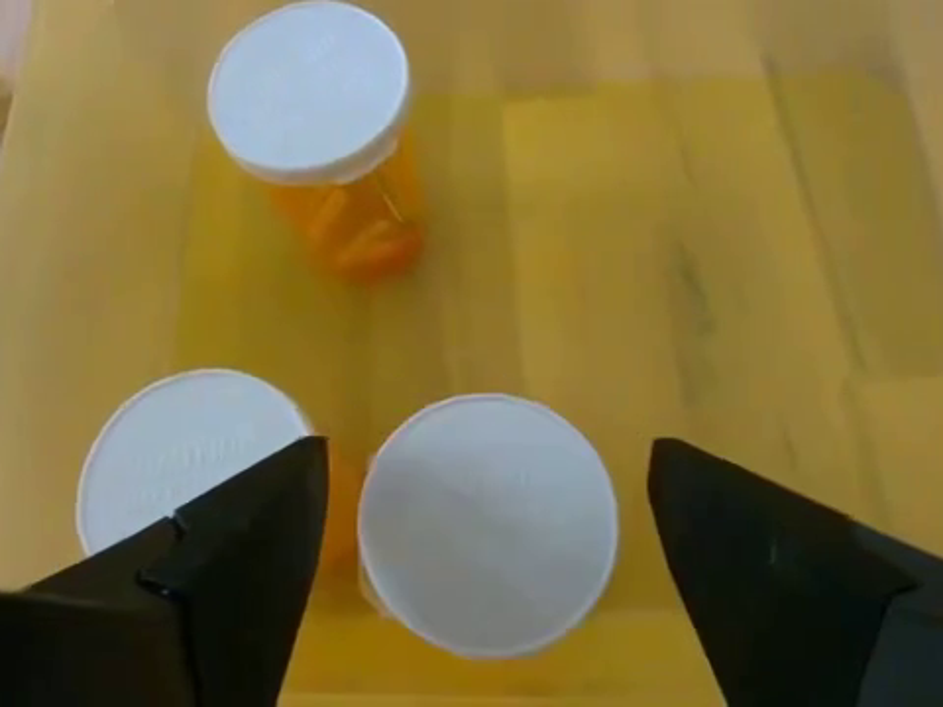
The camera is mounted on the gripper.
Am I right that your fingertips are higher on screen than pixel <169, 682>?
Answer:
Yes
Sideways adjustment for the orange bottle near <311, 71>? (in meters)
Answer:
Left: 0.038m
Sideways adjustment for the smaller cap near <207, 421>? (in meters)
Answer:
Left: 0.051m
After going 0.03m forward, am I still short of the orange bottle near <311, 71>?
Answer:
Yes
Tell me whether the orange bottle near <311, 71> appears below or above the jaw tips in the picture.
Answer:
Above
